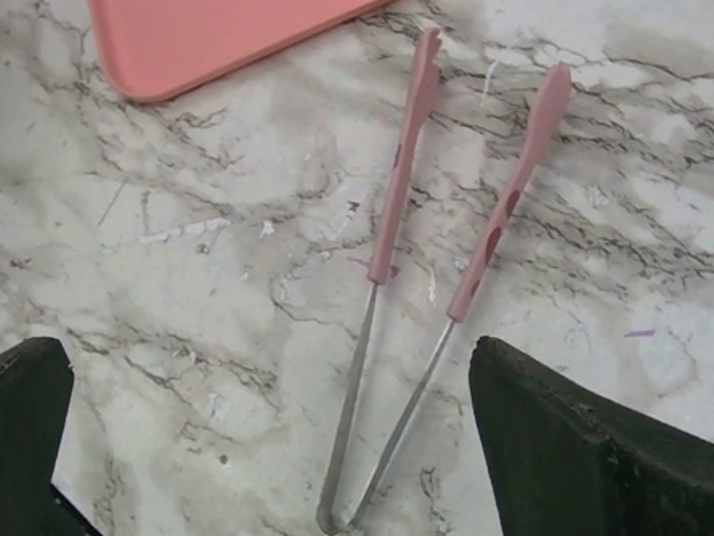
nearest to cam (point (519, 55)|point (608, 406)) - point (608, 406)
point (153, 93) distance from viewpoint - 38.6 centimetres
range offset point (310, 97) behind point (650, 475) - 29.9 centimetres
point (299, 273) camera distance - 35.5 centimetres
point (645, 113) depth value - 33.9 centimetres
